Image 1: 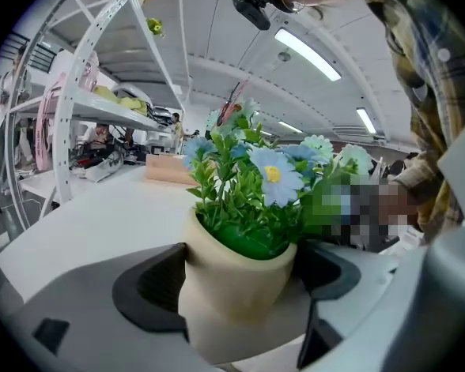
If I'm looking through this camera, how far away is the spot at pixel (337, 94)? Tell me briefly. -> 1.75 m or so.
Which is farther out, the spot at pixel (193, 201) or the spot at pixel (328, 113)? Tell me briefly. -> Farther: the spot at pixel (328, 113)
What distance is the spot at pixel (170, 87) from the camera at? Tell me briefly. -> 0.93 m.
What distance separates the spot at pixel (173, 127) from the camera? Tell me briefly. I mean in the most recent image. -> 1.38 m, roughly.
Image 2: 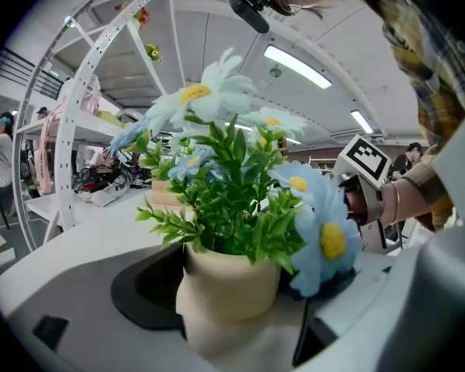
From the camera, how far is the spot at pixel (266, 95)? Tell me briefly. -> Somewhere near 2.51 m.
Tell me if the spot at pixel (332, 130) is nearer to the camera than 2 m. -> No
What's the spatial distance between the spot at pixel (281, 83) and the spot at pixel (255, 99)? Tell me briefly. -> Around 0.86 m.
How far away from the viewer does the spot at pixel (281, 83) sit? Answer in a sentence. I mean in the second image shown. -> It's 1.95 m away.
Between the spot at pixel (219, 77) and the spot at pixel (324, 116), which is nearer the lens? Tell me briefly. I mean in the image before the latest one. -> Going with the spot at pixel (219, 77).
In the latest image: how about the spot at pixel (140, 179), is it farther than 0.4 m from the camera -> Yes
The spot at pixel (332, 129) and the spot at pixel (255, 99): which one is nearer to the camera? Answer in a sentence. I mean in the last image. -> That would be the spot at pixel (255, 99).
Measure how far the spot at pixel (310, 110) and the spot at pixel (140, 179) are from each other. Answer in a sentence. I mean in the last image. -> I'd say 4.00 m.
